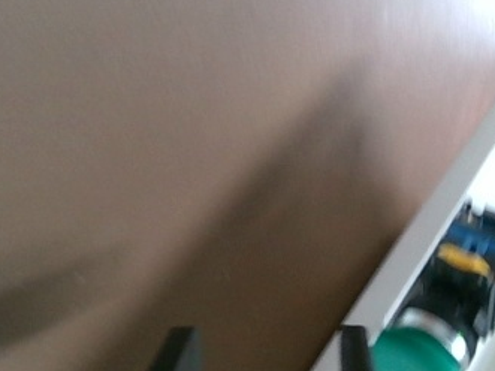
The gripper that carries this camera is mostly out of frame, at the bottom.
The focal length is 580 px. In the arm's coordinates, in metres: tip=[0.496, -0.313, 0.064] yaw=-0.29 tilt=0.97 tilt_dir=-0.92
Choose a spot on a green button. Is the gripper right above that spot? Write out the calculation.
Green button: at (422, 356)
Where the gripper would land: (123, 249)
Offset right in the image: about 0.036 m
Offset up in the image: about -0.012 m
Image right, in the arm's axes = (cos(yaw), sin(yaw)) = (cos(-0.29), sin(-0.29)) = (0.958, -0.286)
Image up, in the arm's axes = (-sin(yaw), cos(yaw)) = (0.286, 0.958)
Move = offset right * image right + offset up * image up = 0.036 * (0.958, -0.286) + (-0.012) * (0.286, 0.958) = (0.031, -0.022) m
New position = tip + move = (0.496, -0.313) + (0.031, -0.022) = (0.527, -0.335) m
Length of the move = sqrt(0.031^2 + (-0.022)^2) = 0.038 m
Lined up (within 0.02 m)? 0.038 >= 0.02, so no
